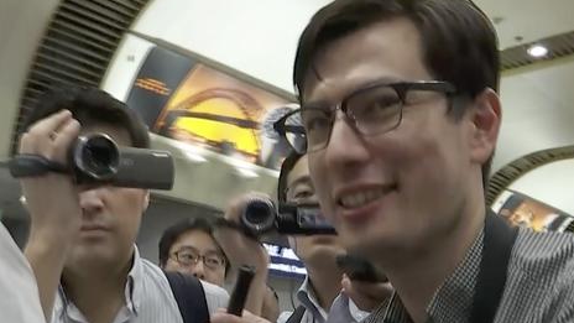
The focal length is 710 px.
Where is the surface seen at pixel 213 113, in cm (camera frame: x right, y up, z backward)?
(-77, 50, -752)

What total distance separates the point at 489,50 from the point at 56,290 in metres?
0.93

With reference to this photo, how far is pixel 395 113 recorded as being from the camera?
115 cm

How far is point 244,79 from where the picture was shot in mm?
7661

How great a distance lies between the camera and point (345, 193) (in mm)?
1172

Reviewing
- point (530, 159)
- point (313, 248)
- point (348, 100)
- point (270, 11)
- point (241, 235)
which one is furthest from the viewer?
point (530, 159)

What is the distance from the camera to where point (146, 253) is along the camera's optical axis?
791cm

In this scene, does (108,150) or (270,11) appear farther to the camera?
(270,11)

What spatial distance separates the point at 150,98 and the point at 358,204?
6.05 meters

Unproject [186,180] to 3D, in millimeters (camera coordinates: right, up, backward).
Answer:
(-1074, -199, -7676)

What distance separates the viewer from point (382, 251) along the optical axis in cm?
114

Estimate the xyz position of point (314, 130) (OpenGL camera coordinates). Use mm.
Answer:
(50, 55, -1271)

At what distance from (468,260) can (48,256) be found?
2.51ft

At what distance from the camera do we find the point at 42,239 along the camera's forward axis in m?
1.36

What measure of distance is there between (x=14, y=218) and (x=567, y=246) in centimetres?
555

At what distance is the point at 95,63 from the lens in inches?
256

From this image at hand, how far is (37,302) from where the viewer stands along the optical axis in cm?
93

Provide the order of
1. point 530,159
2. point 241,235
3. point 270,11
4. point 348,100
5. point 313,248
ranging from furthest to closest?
point 530,159 → point 270,11 → point 313,248 → point 241,235 → point 348,100

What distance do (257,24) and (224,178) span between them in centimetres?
182

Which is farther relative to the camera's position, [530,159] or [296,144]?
[530,159]

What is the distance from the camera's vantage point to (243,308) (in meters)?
1.42

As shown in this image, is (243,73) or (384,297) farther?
(243,73)

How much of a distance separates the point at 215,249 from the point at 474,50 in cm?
256
